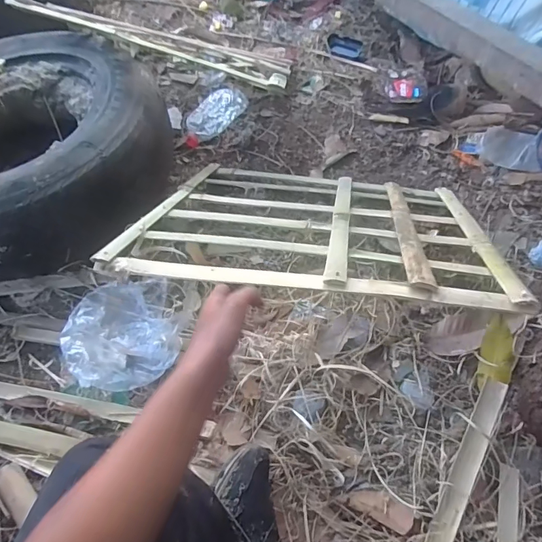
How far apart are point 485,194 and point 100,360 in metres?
0.821

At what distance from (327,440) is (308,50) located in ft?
3.548

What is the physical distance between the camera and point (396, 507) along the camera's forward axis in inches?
21.84

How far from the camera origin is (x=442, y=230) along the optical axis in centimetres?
84.6

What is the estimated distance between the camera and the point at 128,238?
579 mm

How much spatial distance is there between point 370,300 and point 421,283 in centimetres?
29.6

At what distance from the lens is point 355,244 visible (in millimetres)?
848

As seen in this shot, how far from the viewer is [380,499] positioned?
567mm

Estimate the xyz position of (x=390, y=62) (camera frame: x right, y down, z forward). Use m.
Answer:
(0.328, -0.568, 1.203)

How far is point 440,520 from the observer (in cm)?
53.4

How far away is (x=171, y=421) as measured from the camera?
367mm

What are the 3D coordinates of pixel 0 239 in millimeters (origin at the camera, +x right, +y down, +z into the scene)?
(-427, -48, 667)

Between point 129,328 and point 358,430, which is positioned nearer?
point 358,430

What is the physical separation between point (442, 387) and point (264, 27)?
1185 mm

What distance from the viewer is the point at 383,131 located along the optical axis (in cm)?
104.5

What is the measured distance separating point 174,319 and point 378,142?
65.4cm

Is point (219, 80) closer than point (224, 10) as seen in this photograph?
Yes

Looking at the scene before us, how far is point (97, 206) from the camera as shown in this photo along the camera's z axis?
73.4 cm

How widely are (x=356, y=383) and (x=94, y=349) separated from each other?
16.87 inches

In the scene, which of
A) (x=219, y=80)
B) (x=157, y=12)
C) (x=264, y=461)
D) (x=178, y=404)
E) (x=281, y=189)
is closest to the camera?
(x=178, y=404)

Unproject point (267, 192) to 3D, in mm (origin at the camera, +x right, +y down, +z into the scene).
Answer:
(-8, -160, 887)

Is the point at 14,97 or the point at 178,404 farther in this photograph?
the point at 14,97

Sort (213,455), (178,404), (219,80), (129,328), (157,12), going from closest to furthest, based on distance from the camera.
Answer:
1. (178,404)
2. (213,455)
3. (129,328)
4. (219,80)
5. (157,12)
